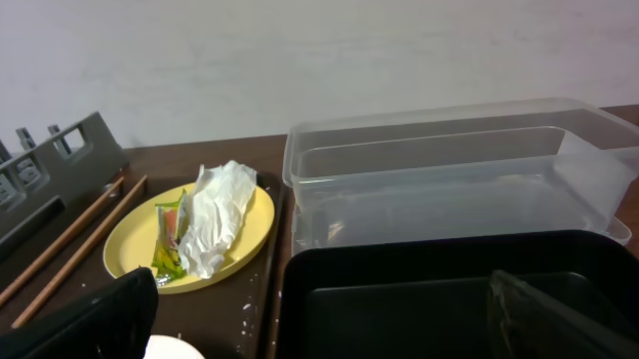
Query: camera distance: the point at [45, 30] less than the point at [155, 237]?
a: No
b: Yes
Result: a
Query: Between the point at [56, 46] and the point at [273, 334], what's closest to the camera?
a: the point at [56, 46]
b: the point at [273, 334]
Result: b
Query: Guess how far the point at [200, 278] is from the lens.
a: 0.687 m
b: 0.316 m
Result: b
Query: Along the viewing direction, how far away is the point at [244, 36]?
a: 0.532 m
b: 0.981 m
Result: a
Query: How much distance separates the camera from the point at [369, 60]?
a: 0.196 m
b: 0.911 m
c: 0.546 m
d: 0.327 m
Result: c
